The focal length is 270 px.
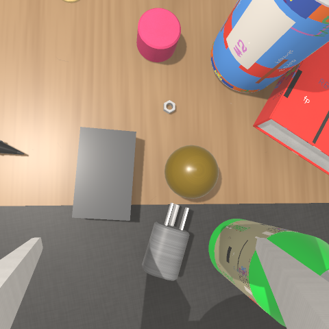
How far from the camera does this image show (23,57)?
22.8 centimetres

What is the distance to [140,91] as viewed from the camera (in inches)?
9.45

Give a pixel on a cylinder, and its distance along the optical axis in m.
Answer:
[157, 34], 0.220 m

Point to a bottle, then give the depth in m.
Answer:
(306, 249), 0.144 m

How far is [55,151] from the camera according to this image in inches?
8.83

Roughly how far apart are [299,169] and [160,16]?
0.598ft

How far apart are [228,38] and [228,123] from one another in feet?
0.237

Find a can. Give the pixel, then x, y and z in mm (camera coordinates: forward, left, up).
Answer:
[277,38], at (170, -69, 78)

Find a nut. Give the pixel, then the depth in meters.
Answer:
(171,104), 0.240 meters

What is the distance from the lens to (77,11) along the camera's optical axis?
23.9 centimetres

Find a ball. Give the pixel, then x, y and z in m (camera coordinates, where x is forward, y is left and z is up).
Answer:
(191,171), at (0.196, -0.019, -0.005)

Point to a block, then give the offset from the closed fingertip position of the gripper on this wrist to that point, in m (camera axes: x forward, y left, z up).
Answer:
(104, 174), offset (0.112, 0.041, 0.020)

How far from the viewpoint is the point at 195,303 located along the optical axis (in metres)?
0.230

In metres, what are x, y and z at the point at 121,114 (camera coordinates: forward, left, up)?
(0.236, 0.038, 0.044)

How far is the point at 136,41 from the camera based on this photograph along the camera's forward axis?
24.0 cm

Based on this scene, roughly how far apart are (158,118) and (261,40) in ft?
0.327

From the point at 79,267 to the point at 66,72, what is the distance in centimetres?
16.6

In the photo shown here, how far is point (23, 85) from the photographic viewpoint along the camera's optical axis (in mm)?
225

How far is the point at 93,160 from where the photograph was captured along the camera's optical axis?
20.6cm

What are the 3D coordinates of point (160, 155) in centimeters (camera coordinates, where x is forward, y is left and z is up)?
(23.7, 0.4, 0.8)
